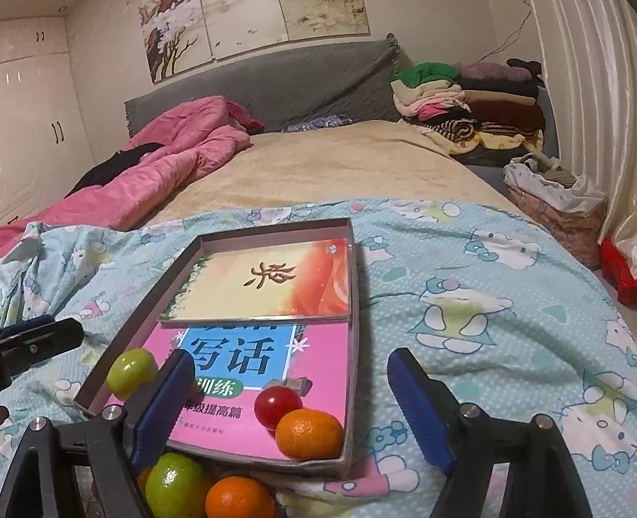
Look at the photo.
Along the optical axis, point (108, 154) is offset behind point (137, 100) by 27.3 cm.
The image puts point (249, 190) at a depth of 66.6 cm.
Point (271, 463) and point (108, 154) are 296.6 cm apart.
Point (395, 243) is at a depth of 36.3 cm.
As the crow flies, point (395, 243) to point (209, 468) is 31.9 cm.
